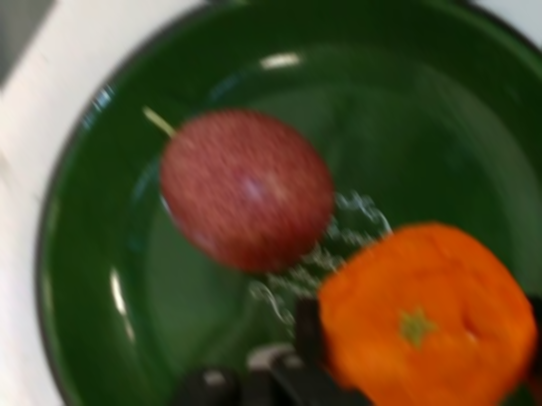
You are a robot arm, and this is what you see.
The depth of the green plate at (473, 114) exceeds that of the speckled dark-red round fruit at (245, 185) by 1.6 in.
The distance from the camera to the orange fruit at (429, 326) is 6.1 in.
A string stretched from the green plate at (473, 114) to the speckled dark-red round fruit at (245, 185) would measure 4.0 in.
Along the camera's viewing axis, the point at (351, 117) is 11.1 in out.
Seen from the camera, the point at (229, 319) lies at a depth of 10.9 in.
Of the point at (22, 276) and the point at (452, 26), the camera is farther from the point at (22, 276).
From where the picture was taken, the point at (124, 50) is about 12.5 in away.
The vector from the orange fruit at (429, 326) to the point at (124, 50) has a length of 8.5 in.
